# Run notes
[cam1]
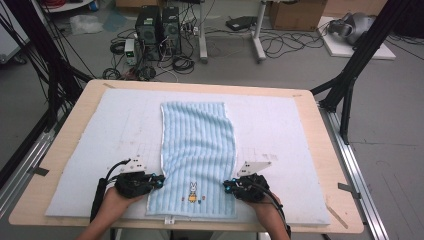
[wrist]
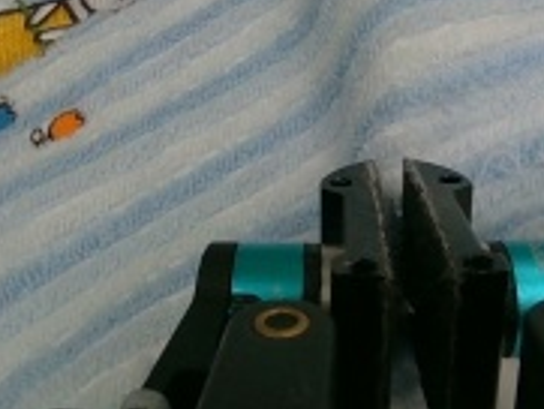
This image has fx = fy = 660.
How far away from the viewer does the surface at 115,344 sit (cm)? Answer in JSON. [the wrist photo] {"estimate_cm": 15.0}
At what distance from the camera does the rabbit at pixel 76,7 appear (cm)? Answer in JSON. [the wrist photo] {"estimate_cm": 21.1}
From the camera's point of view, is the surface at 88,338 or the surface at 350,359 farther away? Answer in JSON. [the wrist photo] {"estimate": "surface at 88,338"}
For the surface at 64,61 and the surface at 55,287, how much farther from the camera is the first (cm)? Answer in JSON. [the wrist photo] {"estimate_cm": 3.1}
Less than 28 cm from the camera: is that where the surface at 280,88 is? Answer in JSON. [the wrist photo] {"estimate": true}
